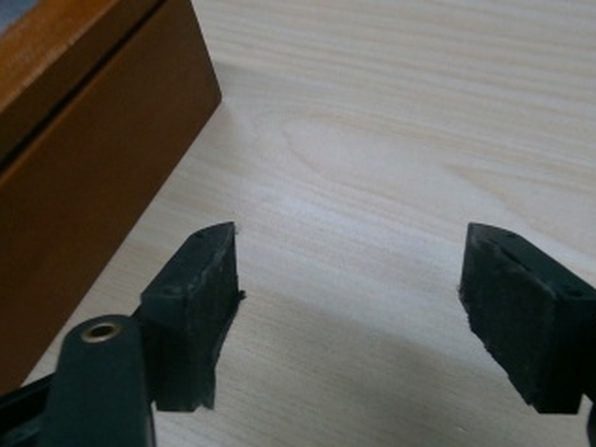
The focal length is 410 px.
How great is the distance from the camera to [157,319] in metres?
0.067

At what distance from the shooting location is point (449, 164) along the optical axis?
0.152 m

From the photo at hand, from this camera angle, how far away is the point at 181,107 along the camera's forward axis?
157mm

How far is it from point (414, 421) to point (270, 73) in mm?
153

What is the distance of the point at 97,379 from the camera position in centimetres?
5.5

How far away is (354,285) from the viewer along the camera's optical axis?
0.435 feet

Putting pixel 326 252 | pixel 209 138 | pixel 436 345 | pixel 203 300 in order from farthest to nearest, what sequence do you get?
1. pixel 209 138
2. pixel 326 252
3. pixel 436 345
4. pixel 203 300

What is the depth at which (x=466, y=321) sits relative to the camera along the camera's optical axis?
0.401ft

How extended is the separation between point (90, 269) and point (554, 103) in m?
0.189

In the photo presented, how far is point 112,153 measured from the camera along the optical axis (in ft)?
0.436

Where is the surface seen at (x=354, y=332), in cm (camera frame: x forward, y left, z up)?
(12.5, -1.8, -3.4)

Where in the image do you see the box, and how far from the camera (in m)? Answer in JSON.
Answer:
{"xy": [40, 187], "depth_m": 0.112}

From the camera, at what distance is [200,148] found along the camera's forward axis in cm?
16.9

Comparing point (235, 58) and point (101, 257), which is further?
point (235, 58)

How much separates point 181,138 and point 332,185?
6.3 centimetres

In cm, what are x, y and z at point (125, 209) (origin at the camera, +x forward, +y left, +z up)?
(14.6, 6.1, 0.5)

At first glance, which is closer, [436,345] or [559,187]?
[436,345]
